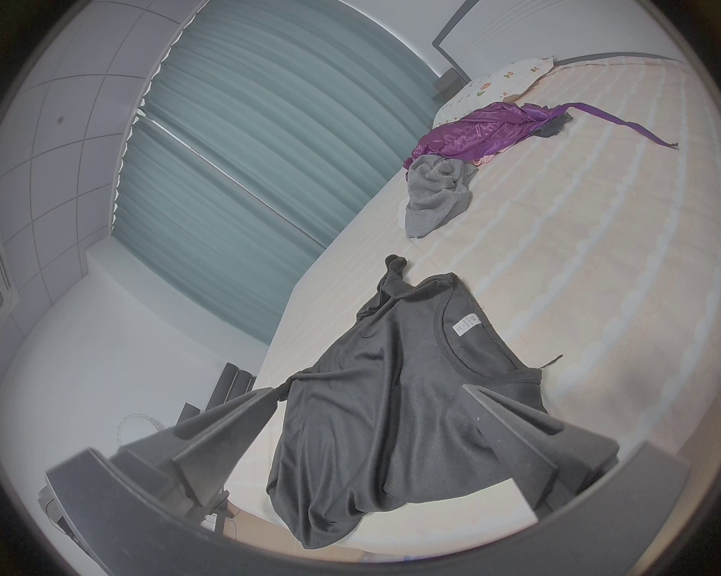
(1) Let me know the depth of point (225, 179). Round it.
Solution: About 1.4 meters.
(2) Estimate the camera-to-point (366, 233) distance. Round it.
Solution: About 0.8 meters.
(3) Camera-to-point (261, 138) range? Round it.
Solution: About 1.2 meters.
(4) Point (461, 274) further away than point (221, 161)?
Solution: No.
